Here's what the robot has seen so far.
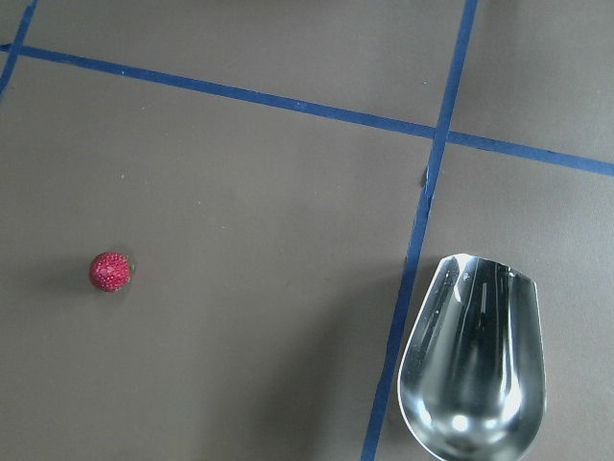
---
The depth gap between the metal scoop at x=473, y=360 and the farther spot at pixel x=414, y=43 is 2 inches.
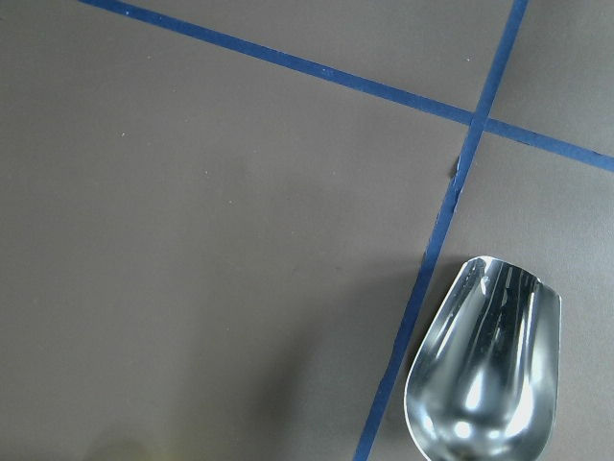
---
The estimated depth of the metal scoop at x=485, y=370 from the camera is 12 inches.
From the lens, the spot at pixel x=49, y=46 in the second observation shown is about 14 inches away.
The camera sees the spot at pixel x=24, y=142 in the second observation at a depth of 14 inches.
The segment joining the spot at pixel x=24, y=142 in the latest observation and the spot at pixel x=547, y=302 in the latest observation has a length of 16 inches.
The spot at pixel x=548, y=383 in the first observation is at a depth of 13 inches.
